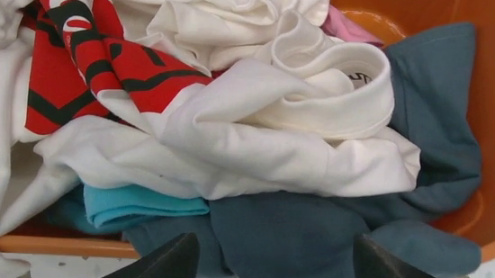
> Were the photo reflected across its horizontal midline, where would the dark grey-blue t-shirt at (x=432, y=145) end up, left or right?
right
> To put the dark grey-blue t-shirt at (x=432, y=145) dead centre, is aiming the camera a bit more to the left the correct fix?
no
